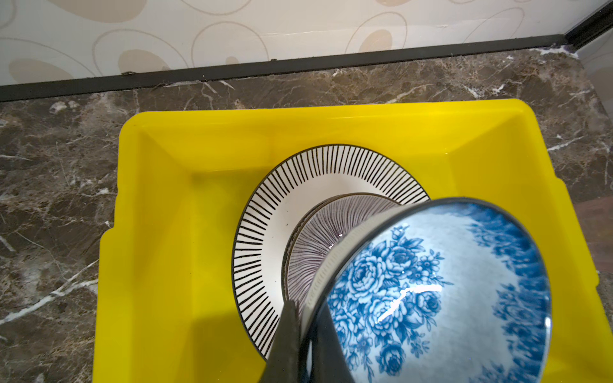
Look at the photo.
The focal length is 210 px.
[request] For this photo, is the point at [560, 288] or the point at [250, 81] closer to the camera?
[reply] The point at [560, 288].
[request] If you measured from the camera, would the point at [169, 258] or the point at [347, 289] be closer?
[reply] The point at [347, 289].
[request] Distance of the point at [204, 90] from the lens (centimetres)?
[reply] 27.3 cm.
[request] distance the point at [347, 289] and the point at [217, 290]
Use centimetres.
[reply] 16.0 cm.
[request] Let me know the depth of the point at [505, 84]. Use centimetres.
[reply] 34.5 cm.
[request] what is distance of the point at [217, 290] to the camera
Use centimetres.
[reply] 22.4 cm.
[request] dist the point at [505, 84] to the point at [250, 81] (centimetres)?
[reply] 39.9 cm.
